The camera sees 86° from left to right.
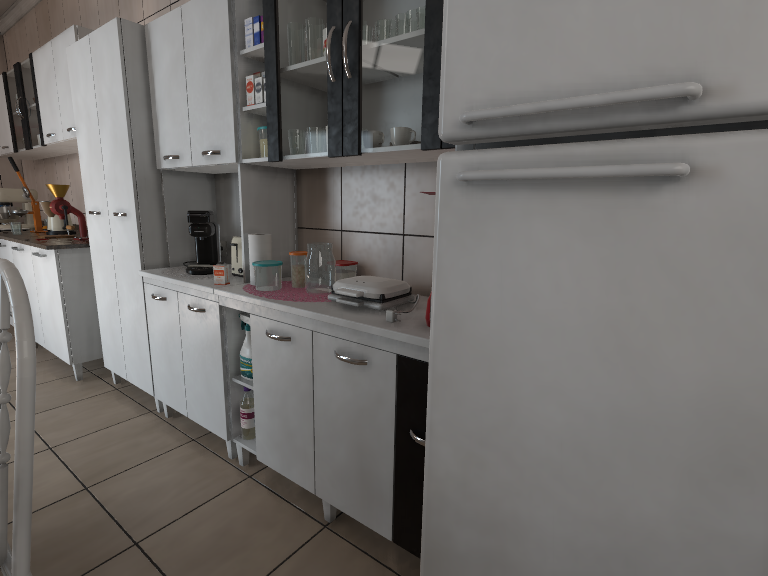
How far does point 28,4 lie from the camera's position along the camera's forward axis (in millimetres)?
3494

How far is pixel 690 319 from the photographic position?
502mm

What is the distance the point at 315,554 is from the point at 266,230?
48.52 inches

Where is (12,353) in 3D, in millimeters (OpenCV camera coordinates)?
(-2740, 483, 3029)

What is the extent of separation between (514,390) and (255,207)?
1.392 metres

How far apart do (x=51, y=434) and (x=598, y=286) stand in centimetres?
248.5

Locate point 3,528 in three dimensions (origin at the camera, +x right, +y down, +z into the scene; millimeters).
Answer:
(-749, 474, 809)

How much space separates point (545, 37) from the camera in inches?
21.76

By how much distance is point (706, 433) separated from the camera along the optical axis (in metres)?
0.509

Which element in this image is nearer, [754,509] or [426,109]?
[754,509]

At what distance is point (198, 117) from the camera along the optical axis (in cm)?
172.9

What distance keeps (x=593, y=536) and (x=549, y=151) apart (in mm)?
567

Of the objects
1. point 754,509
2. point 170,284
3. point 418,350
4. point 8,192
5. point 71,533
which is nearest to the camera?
point 754,509

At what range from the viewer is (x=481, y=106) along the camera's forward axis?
24.35 inches

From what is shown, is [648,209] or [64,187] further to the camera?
[64,187]

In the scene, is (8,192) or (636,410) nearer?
(636,410)

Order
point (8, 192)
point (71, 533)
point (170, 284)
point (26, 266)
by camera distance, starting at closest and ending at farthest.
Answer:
point (71, 533) < point (170, 284) < point (26, 266) < point (8, 192)

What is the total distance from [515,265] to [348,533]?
123.4 centimetres

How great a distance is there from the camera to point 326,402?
1.336 meters

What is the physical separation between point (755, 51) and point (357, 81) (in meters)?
0.974

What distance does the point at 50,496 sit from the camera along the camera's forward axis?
1573mm

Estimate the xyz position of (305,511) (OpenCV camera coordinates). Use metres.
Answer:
(-0.290, 0.827, 1.520)

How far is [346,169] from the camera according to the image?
66.41 inches
